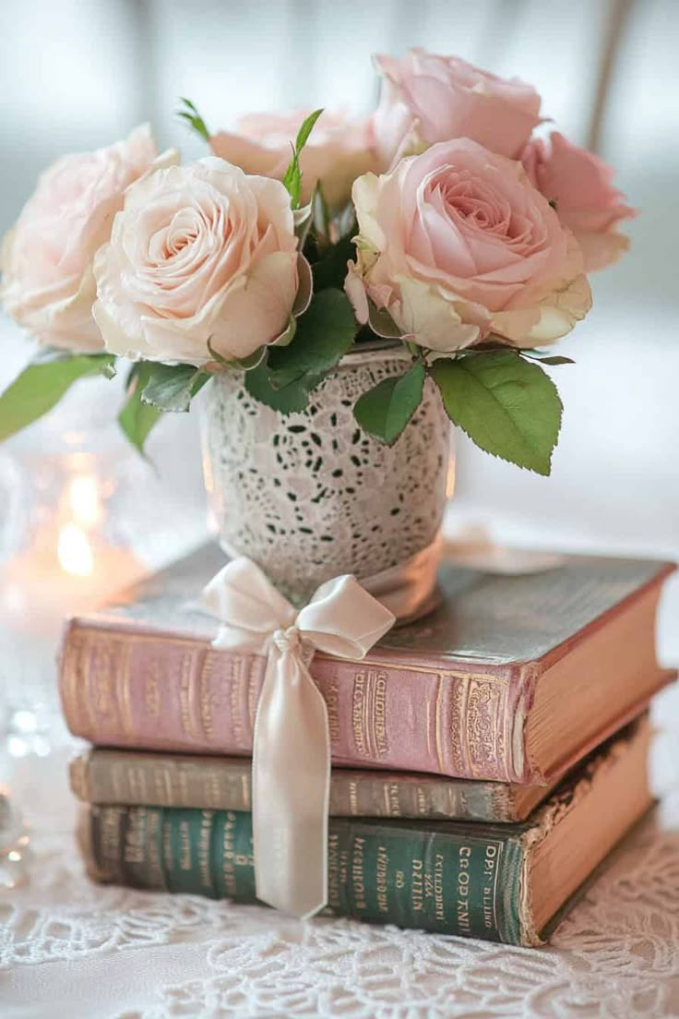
what is distance of the green book at <402, 853> to the camera
(in mm) Leave out the unit.
732
what is distance of the lace-patterned vase at <323, 477> to the camera
(in mm) Leave out the unit.
742
what is distance of the blush pink rose bloom at <464, 253> to the camera
(in mm) Leave out the unit.
677
what is distance of the ribbon tail at <291, 787> to the camera
(in mm) Leave out the unit.
733
what is distance of the book spine at <353, 695> to the camera
(in mm) Leave out the unit.
730
what is distance of the ivory ribbon at <303, 706> to the camera
(in mm) Leave out the unit.
729
So how far is the green book at <402, 853> from the ribbon tail at <291, 787>? (in mm) Leave out the unit.
48
Using depth, how far is the book spine at <353, 695> from the lace-patterned vase at <323, 477>? (in mm) Leave out the unit.
83
